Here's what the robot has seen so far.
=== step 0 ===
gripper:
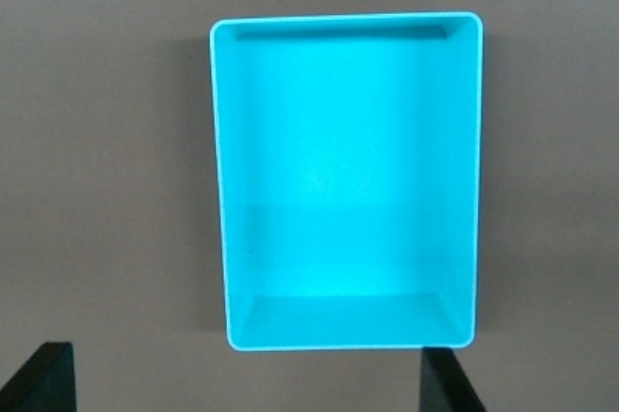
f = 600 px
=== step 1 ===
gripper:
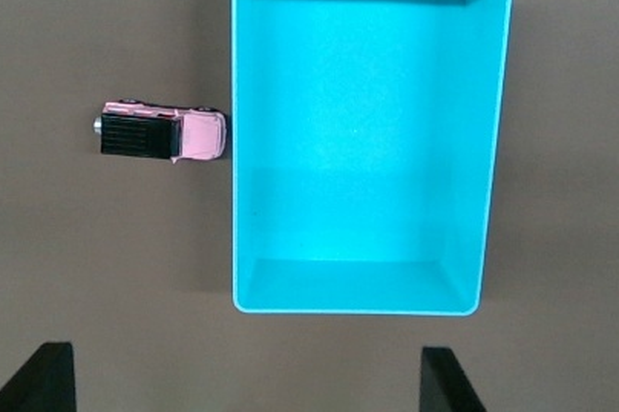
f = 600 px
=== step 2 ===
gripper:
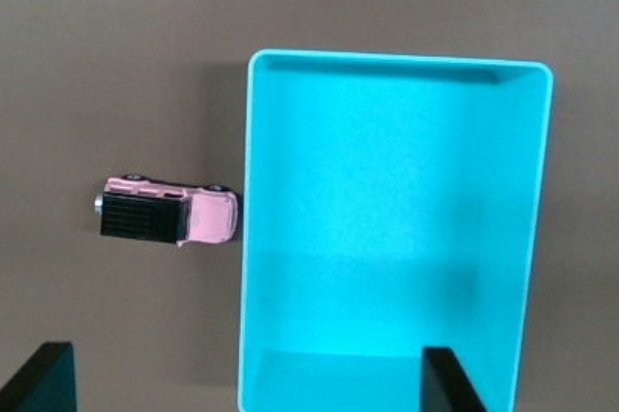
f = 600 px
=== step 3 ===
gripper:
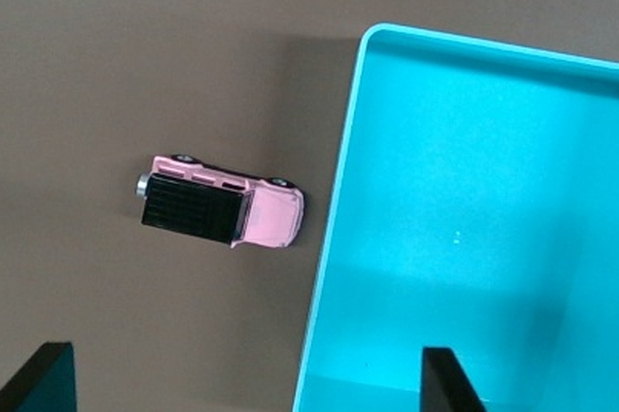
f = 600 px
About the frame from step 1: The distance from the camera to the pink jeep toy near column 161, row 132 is 23.2 inches.
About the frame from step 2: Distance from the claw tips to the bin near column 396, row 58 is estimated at 12.3 inches.
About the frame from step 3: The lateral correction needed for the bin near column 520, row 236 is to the right.
